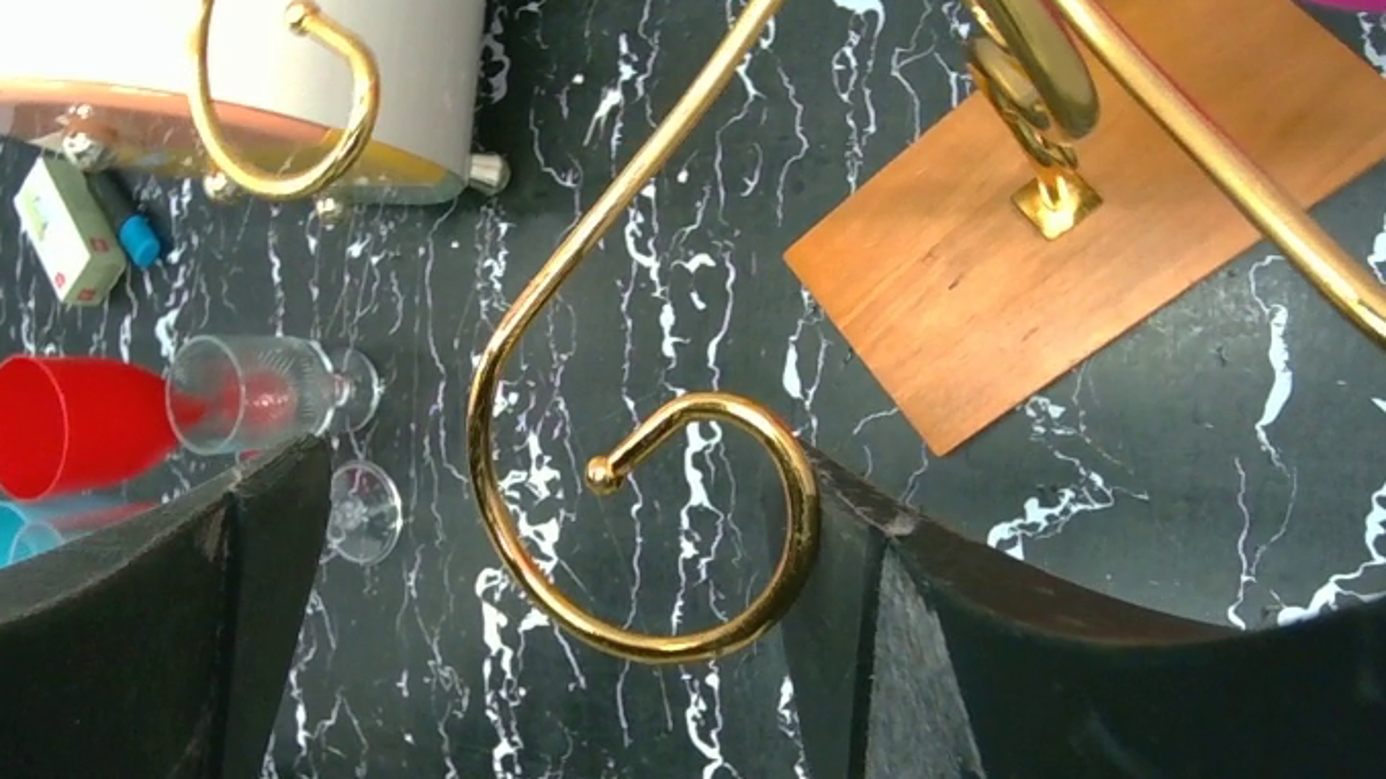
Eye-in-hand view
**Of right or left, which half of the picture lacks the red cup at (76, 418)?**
right

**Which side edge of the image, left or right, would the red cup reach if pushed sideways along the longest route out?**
right

